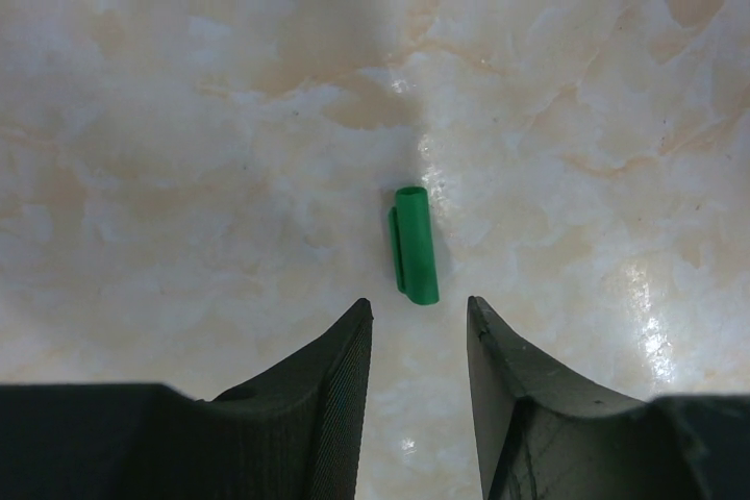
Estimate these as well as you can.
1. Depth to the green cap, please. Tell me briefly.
The distance between the lens and the green cap is 15 centimetres.
